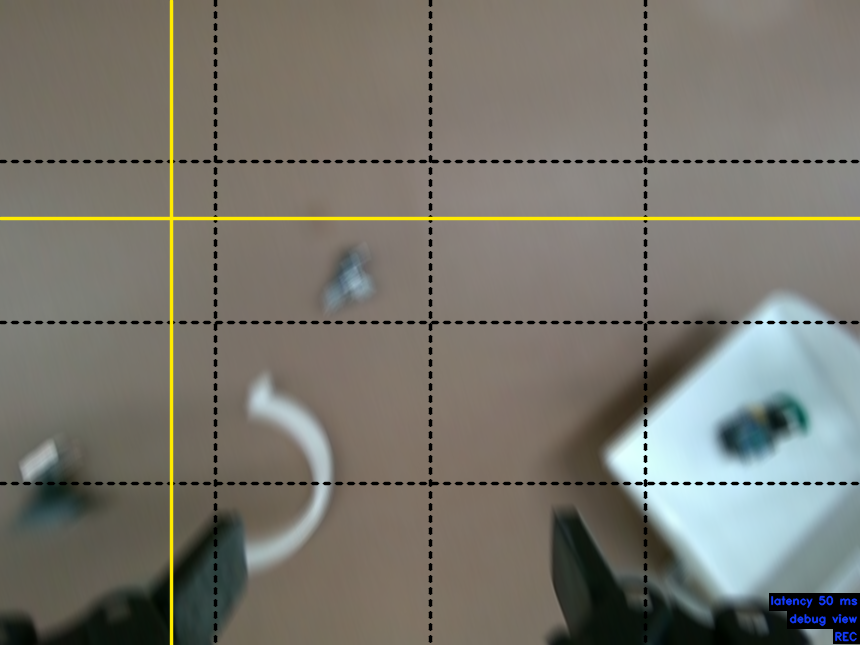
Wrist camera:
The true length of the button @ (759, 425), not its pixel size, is 93 mm.
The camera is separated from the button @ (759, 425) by 579 mm.
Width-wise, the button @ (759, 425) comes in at 50 mm.
